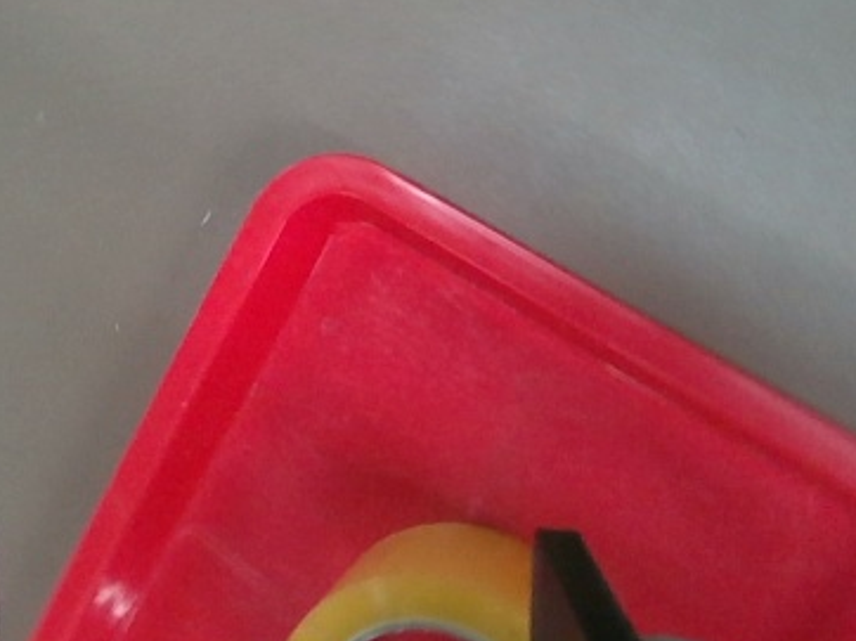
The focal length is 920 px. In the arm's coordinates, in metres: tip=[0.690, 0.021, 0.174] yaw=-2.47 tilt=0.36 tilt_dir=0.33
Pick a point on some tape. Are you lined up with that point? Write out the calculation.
Tape: at (455, 580)
Where the gripper would land: (462, 380)
Gap right in the picture ~ 0.006 m
Gap up in the picture ~ -0.056 m
Picture right, in the arm's axes = (cos(yaw), sin(yaw)) = (cos(-2.47), sin(-2.47)) = (-0.783, -0.622)
Picture up, in the arm's axes = (-sin(yaw), cos(yaw)) = (0.622, -0.783)
Move = gap right * picture right + gap up * picture up = 0.006 * (-0.783, -0.622) + (-0.056) * (0.622, -0.783) = (-0.040, 0.040) m
Target = tip + move = (0.690, 0.021) + (-0.040, 0.040) = (0.650, 0.061) m
Length of the move = sqrt((-0.040)**2 + 0.040**2) = 0.057 m
Lined up (within 0.02 m)? 0.057 >= 0.02, so no
